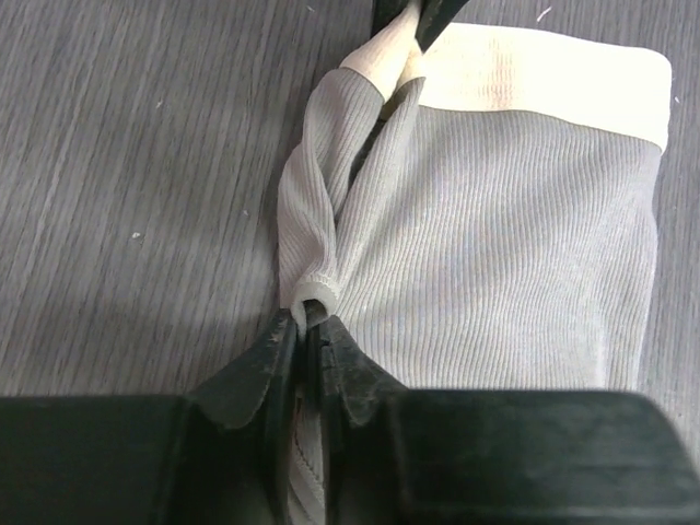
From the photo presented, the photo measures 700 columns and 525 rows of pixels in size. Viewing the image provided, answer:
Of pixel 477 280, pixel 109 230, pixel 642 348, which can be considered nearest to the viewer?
pixel 109 230

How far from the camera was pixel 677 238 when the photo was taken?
205 millimetres

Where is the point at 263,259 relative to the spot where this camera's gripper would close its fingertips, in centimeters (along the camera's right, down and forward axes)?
(-1.5, -2.0, 0.7)

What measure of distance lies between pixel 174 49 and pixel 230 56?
0.019 meters

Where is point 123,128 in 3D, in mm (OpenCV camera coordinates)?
(-74, -44, 148)

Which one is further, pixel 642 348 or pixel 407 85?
pixel 642 348

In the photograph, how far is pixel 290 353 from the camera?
0.103 metres

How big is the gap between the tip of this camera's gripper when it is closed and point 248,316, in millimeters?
19

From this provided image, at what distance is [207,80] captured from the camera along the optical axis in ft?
0.517

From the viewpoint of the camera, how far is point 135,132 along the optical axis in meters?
0.149

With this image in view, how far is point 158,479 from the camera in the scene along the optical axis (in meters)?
0.029

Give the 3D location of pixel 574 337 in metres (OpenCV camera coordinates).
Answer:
(0.081, 0.027, 0.177)

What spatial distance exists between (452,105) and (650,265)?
9.7cm

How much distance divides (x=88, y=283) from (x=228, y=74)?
84 mm

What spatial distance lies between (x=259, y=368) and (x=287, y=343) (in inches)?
0.72

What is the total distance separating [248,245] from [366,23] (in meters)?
0.096

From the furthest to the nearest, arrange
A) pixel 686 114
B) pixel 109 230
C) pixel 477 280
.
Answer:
pixel 686 114
pixel 477 280
pixel 109 230

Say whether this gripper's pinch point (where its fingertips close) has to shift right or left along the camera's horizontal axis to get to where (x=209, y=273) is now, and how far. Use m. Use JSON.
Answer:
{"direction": "left", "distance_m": 0.031}

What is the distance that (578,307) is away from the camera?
0.584ft

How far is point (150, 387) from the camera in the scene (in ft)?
0.462

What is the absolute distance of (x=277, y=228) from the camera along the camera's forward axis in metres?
0.158

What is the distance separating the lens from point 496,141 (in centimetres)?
17.3

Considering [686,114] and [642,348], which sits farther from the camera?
[686,114]

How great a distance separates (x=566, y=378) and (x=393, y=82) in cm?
12.1

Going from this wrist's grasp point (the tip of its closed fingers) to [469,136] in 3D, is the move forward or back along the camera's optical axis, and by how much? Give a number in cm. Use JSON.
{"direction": "forward", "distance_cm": 2.4}

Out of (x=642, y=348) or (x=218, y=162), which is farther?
(x=642, y=348)

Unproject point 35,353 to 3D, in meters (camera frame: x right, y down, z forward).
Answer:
(-0.094, 0.027, 0.133)
